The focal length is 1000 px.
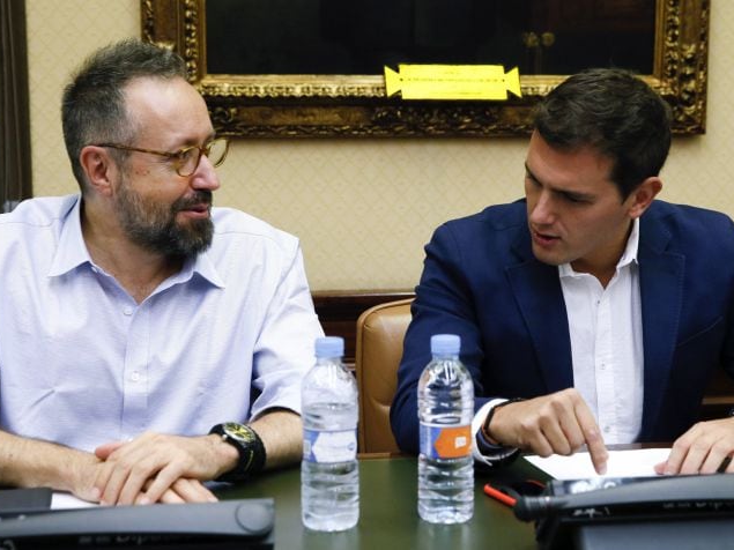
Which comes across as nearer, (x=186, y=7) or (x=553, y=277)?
(x=553, y=277)

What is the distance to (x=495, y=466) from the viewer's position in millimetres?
1538

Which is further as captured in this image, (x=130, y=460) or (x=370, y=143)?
(x=370, y=143)

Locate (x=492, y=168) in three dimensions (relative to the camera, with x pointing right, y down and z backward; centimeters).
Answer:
(39, -33, -313)

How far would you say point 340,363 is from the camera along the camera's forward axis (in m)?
1.46

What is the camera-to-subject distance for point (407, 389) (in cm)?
175

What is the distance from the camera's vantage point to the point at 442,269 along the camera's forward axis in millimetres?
1977

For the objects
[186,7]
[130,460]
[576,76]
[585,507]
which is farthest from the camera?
[186,7]

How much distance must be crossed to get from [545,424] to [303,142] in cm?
177

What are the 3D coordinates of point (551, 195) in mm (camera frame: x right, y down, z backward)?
(345, -148, -1862)

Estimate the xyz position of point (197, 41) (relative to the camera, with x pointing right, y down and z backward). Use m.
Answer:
(-0.49, -0.67, -2.88)

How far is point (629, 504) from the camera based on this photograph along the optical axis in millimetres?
1172

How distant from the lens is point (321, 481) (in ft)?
4.36

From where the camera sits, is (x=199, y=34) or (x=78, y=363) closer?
(x=78, y=363)

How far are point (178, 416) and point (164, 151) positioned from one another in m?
0.50

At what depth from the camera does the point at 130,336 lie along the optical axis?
190 centimetres

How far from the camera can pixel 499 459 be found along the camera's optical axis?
5.05 ft

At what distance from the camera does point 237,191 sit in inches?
120

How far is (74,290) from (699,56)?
2092 millimetres

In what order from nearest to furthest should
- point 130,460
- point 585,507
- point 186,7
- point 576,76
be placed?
point 585,507 → point 130,460 → point 576,76 → point 186,7

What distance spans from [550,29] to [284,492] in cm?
200

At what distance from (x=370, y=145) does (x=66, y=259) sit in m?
1.34

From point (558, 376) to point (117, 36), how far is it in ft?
5.63
